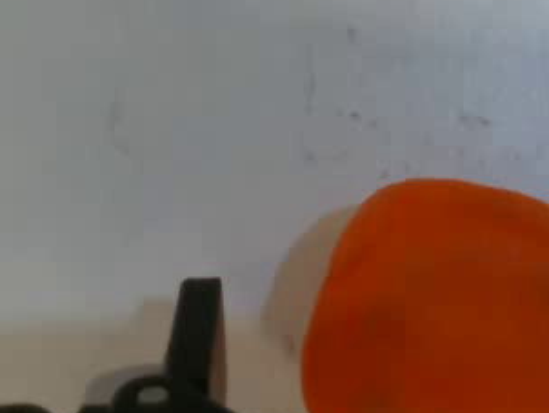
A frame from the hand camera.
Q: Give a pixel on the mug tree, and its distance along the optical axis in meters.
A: I can't spot any mug tree.
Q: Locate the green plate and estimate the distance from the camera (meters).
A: I don't see any green plate in this image.
